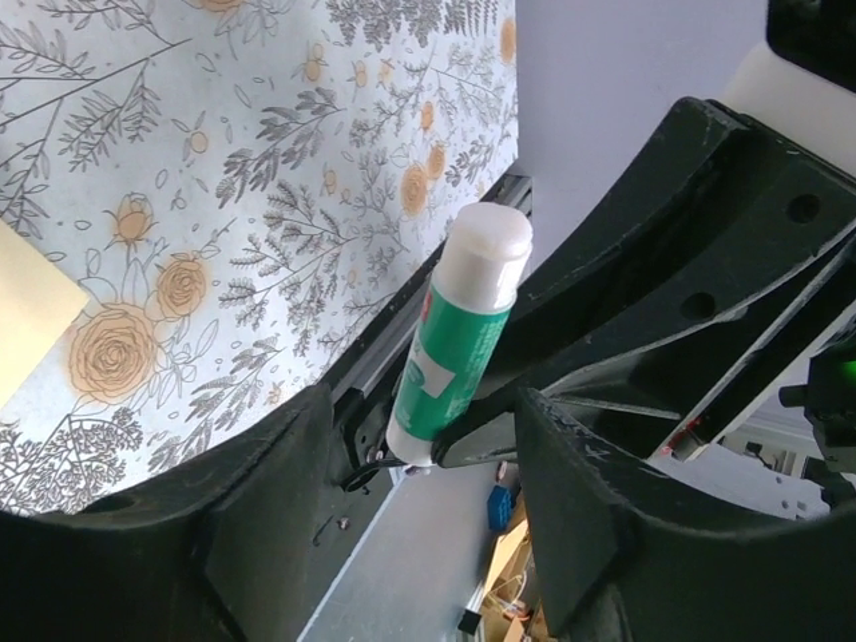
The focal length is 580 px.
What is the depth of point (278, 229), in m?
0.31
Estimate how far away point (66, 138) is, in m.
0.20
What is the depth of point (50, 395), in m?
0.21
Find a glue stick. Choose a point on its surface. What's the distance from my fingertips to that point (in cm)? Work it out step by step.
Where the fingertips would meet: at (419, 399), depth ≈ 14.9 cm
Glue stick: at (478, 273), depth ≈ 11.9 cm
Forward = object depth - fingertip depth = 11.9 - 14.9 = -3.0 cm
Right of the fingertips ≈ 1.3 cm
Down from the fingertips ≈ -3.0 cm
Straight-line distance = sqrt(forward^2 + right^2 + down^2) = sqrt((-3.0)^2 + 1.3^2 + (-3.0)^2) = 4.4 cm
